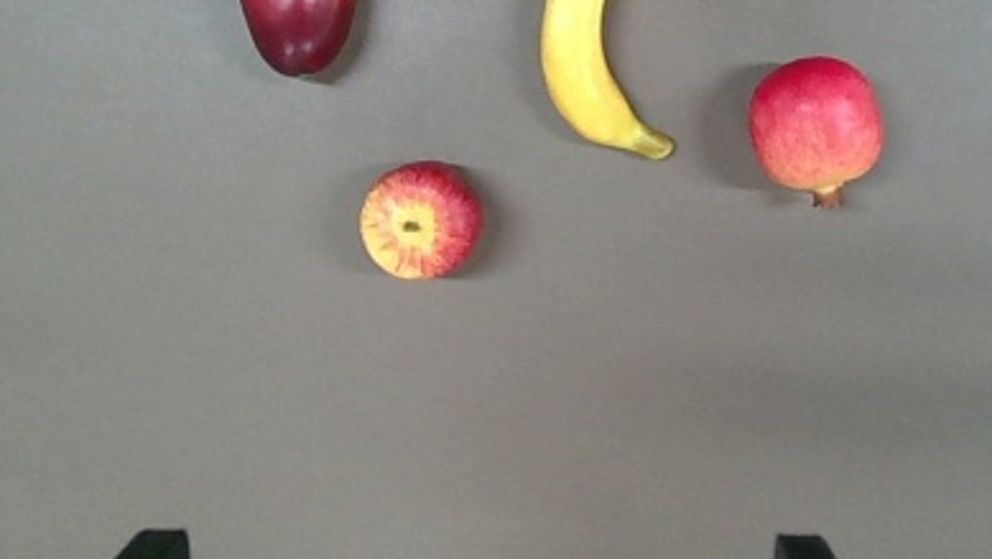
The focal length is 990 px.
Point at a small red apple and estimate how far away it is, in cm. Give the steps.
Position in the image: (424, 213)
Edge pixels: (360, 219), (480, 219)
Span in pixels = 480 - 360 = 120 px
Real span ≈ 6.9 cm
Depth = focal length × real span / span in pixels = 990 × 6.9 / 120 = 56.9 cm
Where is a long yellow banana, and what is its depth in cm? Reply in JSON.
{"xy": [582, 88], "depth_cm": 58.5}
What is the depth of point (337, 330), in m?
0.646
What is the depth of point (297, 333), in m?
0.648
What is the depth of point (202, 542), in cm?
66.8
